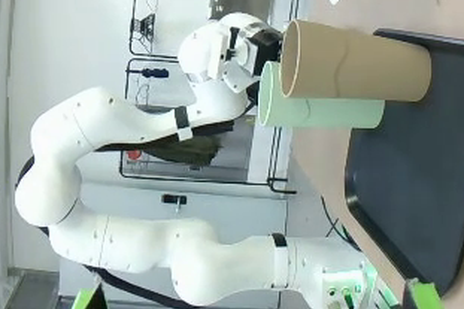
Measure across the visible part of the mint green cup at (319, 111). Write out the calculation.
Real size ≈ 15.1 cm
Edges: (260, 90), (365, 128)
Apparent size = √((365 - 260)² + (128 - 90)²) = 112 px
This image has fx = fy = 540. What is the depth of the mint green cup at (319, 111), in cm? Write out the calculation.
Depth = focal length · real size / apparent size = 540 · 15.1 / 112 = 72.8 cm
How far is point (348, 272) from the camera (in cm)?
103.9
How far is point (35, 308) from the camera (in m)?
4.633
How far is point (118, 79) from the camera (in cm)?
427.9
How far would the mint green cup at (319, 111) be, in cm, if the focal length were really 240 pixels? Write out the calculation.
Depth = focal length · real size / apparent size = 240 · 15.1 / 112 = 32.4 cm
